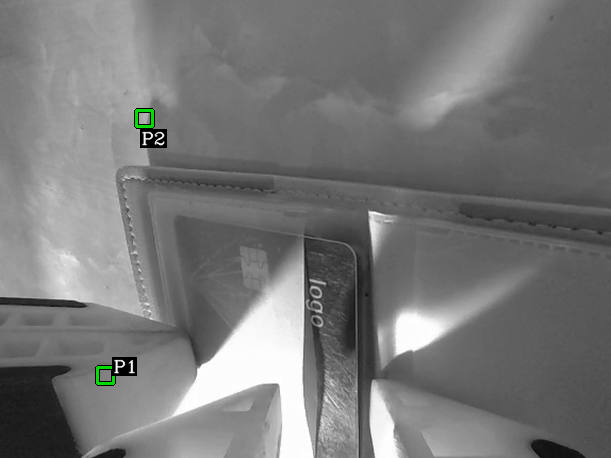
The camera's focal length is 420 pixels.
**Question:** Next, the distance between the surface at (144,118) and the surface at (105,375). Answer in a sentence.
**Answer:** The surface at (144,118) and the surface at (105,375) sit about 0.072 m from each other.

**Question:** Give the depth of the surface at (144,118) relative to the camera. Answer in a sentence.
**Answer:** The estimated depth of the surface at (144,118) from the camera is 0.124 m.

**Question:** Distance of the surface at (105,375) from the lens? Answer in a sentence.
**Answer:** Looking through the camera, the surface at (105,375) is about 0.094 m away.

